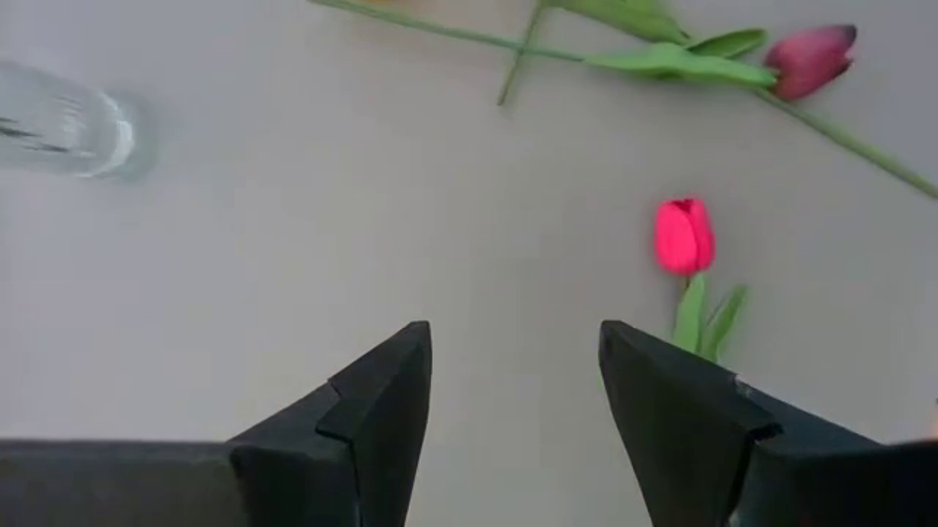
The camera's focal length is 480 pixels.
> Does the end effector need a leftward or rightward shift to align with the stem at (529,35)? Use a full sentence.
To center on the stem at (529,35), the arm must translate right.
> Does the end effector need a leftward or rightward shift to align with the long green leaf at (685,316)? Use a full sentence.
To center on the long green leaf at (685,316), the arm must translate right.
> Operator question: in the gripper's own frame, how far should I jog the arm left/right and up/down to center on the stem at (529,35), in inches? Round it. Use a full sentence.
Aligning the claw with the stem at (529,35) in the end effector's frame takes 1 inch right and 4 inches up.
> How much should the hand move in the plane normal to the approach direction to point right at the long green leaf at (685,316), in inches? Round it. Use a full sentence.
Aligning the claw with the long green leaf at (685,316) in the gripper's own frame takes 5 inches right and 3 inches down.
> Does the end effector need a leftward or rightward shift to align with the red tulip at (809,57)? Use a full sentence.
To center on the red tulip at (809,57), the arm must translate right.
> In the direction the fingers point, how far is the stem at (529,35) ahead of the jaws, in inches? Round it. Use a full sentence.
The remaining forward travel before the fingers are even with the stem at (529,35) is 9 inches.
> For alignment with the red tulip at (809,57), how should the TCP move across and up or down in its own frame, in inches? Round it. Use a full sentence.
To line the gripper up with the red tulip at (809,57) in its own frame, it should move 7 inches right and 3 inches up.
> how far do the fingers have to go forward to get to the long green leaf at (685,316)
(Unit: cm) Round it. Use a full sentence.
Measured along the approach axis, the fingertips are short of the long green leaf at (685,316) by 17 centimeters.
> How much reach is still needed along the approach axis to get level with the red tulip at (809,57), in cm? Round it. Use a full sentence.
The red tulip at (809,57) lies ahead of the gripper tips, along the gripper axis, by 20 centimeters.
